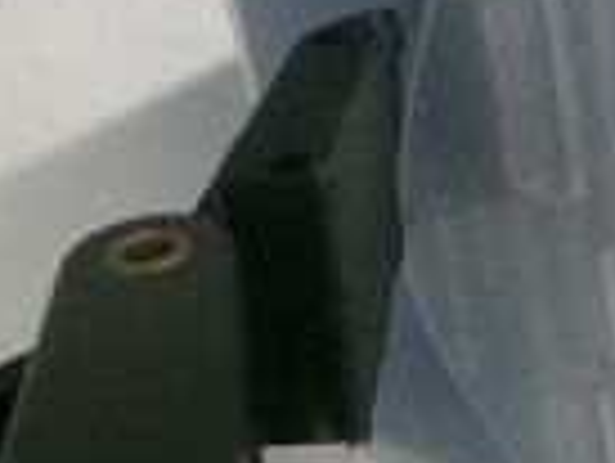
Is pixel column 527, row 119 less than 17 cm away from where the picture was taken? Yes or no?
yes
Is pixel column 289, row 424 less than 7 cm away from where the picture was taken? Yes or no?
no
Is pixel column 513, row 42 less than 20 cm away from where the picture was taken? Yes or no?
yes
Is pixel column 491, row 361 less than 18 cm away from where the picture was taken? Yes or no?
yes
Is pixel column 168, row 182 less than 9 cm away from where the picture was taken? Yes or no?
no
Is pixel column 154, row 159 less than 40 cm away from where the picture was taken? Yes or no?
yes
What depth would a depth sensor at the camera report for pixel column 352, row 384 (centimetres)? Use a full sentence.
The distance from the camera to pixel column 352, row 384 is 8.7 cm.
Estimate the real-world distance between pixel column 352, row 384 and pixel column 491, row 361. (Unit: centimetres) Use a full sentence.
The vector from pixel column 352, row 384 to pixel column 491, row 361 has a length of 4.1 cm.
